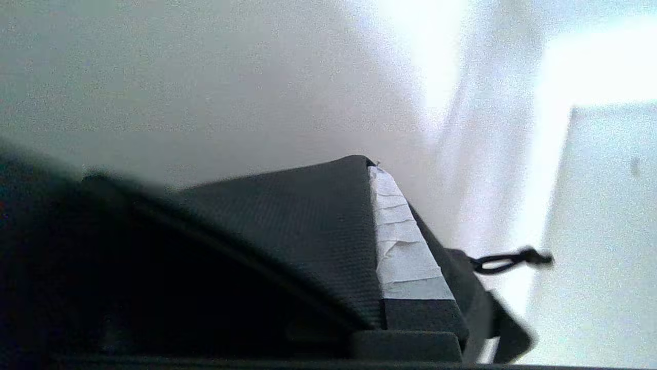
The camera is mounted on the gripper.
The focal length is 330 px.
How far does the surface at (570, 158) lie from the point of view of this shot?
About 21.8 inches.
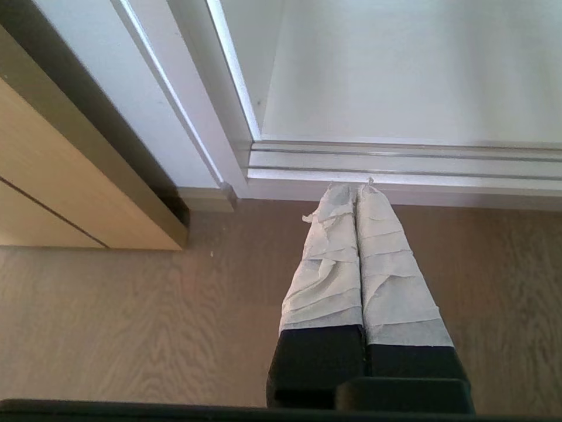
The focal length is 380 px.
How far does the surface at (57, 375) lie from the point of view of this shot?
About 25.9 inches.
